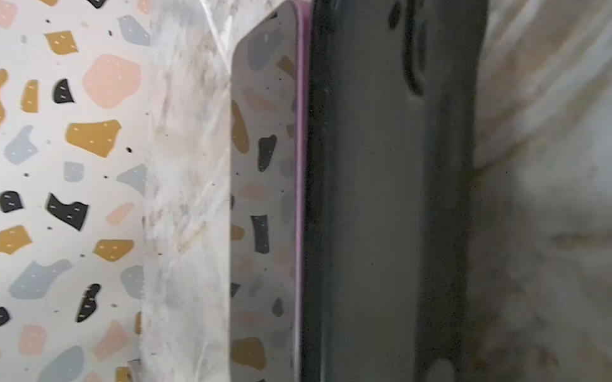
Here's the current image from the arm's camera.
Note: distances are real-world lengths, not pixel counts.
the spot at pixel (576, 295) distance from the spot at pixel (49, 198) = 21.2 inches.
distance from camera to the spot at pixel (556, 311) = 2.8 inches.
range the spot at pixel (194, 157) to the spot at pixel (175, 1) = 5.5 inches.
closer one (the spot at pixel (576, 295), the spot at pixel (175, 1)) = The spot at pixel (576, 295).
